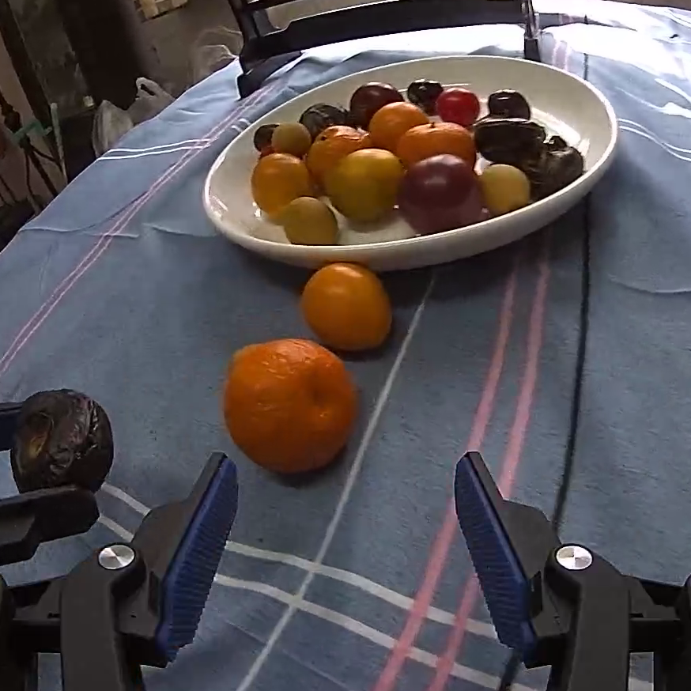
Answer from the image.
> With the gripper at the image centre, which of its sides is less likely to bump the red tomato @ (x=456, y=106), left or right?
left
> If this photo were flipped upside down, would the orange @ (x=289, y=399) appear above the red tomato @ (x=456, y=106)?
yes
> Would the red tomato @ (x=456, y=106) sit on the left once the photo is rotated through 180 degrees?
yes
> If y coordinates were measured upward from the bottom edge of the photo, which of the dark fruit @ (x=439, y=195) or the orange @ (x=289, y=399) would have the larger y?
the dark fruit
